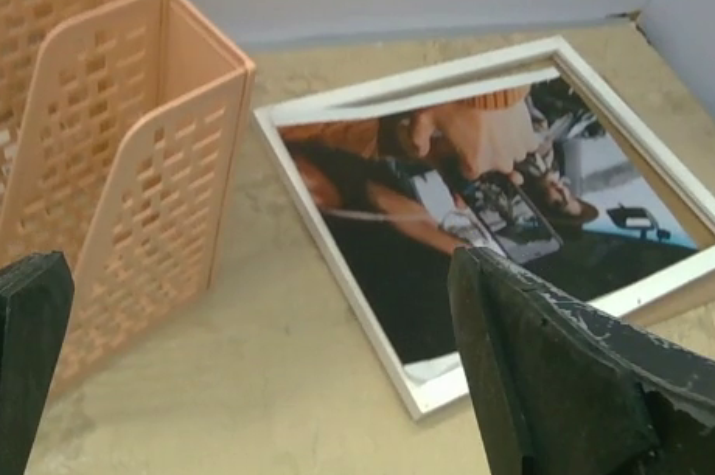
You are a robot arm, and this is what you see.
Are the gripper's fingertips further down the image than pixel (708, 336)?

No.

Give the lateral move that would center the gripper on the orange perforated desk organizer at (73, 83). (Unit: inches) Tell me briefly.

About 4.9 inches to the left.

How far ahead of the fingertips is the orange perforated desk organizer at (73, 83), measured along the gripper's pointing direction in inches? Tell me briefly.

Around 8.4 inches to go.

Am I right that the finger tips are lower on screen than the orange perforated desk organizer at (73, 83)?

Yes.

